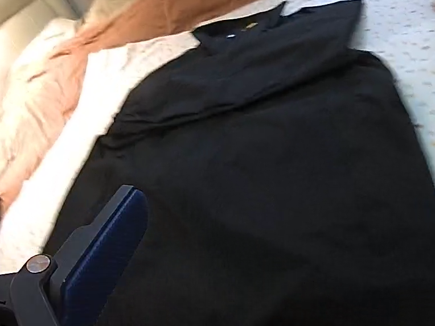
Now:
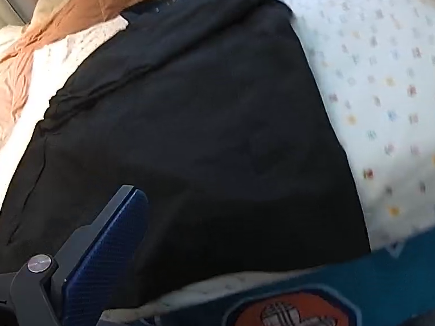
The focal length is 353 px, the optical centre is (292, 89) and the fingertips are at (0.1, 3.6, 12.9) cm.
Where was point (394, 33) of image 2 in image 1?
out of view
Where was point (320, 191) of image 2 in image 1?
out of view
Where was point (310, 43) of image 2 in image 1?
[417, 116]
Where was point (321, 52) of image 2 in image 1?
[429, 128]
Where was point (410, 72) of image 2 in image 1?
out of view
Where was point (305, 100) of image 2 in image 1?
[421, 184]
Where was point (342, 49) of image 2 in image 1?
out of view
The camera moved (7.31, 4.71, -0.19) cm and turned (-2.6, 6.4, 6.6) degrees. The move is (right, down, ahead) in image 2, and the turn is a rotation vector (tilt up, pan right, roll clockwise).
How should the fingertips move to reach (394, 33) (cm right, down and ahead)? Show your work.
Match in image 1: out of view, so can't triangulate
Depth by eye ≈ 32.2 cm
Right of the camera ≈ 9.7 cm
Down from the camera ≈ -5.3 cm
From the fingertips = (right, down, depth) - fingertips = (9.7, -5.3, 32.2) - (0.1, 3.6, 12.9) = (9.6, -8.9, 19.3) cm
Between the fingers? no
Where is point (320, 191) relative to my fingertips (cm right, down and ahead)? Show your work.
Match in image 1: out of view, so can't triangulate
Depth by eye ≈ 23.7 cm
Right of the camera ≈ 2.0 cm
Down from the camera ≈ 7.1 cm
From the fingertips = (right, down, depth) - fingertips = (2.0, 7.1, 23.7) - (0.1, 3.6, 12.9) = (1.9, 3.5, 10.8) cm
Between the fingers? no
